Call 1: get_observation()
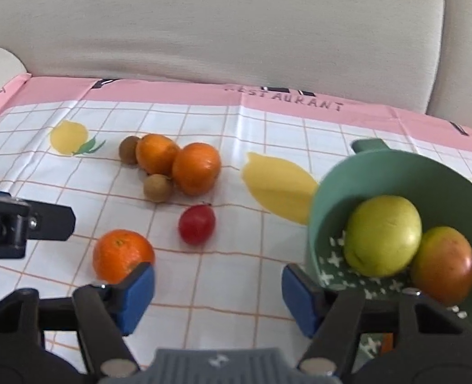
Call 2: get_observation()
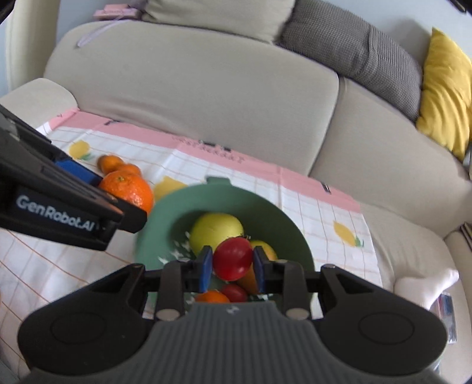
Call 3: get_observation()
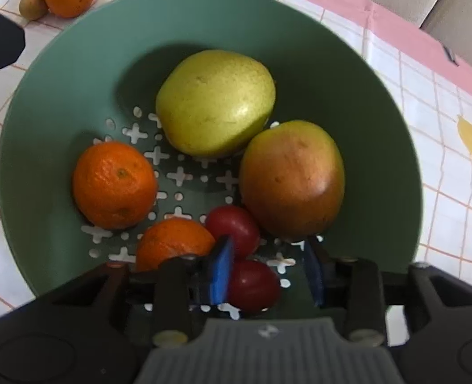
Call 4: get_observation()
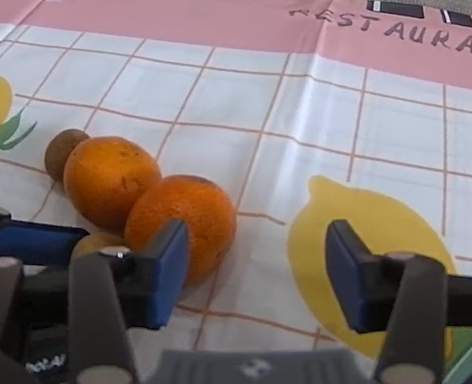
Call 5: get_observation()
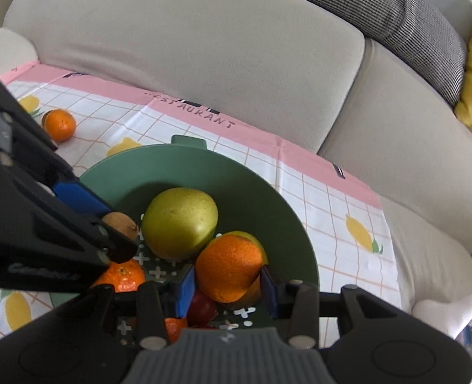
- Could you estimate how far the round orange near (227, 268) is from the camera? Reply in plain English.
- The range from the camera to the round orange near (227, 268) is 131 mm.
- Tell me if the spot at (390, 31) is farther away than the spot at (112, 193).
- yep
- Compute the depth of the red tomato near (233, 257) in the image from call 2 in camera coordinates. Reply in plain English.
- In camera coordinates, the red tomato near (233, 257) in the image from call 2 has a depth of 135 mm.
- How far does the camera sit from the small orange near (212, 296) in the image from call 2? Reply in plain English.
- Seen from the camera, the small orange near (212, 296) in the image from call 2 lies at a depth of 223 mm.
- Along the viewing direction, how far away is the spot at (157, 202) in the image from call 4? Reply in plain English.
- The spot at (157, 202) in the image from call 4 is at a depth of 204 mm.
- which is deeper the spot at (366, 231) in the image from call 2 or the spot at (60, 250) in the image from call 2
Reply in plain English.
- Of the spot at (366, 231) in the image from call 2 and the spot at (60, 250) in the image from call 2, the camera is farther from the spot at (366, 231) in the image from call 2.
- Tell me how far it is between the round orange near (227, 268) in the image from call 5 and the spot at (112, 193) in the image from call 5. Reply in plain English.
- Straight-line distance, the round orange near (227, 268) in the image from call 5 to the spot at (112, 193) in the image from call 5: 131 mm.
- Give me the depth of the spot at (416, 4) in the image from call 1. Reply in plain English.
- The estimated depth of the spot at (416, 4) in the image from call 1 from the camera is 446 mm.
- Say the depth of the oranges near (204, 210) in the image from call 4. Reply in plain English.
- Seen from the camera, the oranges near (204, 210) in the image from call 4 lies at a depth of 204 mm.
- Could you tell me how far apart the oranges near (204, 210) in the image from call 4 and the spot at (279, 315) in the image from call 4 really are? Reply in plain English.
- The segment joining the oranges near (204, 210) in the image from call 4 and the spot at (279, 315) in the image from call 4 has a length of 55 mm.
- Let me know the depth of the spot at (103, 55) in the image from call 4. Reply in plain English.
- The spot at (103, 55) in the image from call 4 is at a depth of 329 mm.
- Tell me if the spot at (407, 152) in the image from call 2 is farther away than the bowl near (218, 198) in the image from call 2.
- yep
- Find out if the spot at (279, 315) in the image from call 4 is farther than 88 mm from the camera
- yep
